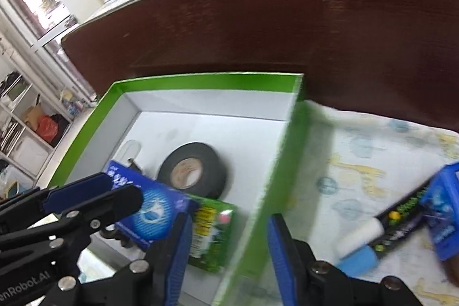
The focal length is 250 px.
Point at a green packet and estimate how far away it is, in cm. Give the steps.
Pixel: (214, 215)
Opposite edges: (199, 268), (212, 199)
Span in pixels = √((212 − 199)² + (268 − 199)²) = 70 px
True span ≈ 5.9 cm
Distance from the camera = focal length × true span / span in pixels = 250 × 5.9 / 70 = 21.1 cm
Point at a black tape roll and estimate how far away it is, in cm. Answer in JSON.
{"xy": [194, 169], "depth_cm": 25.0}
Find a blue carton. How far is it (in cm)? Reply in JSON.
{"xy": [152, 222], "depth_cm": 18.9}
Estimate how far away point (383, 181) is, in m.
0.193
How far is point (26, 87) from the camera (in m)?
1.544
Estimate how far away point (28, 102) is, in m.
1.605
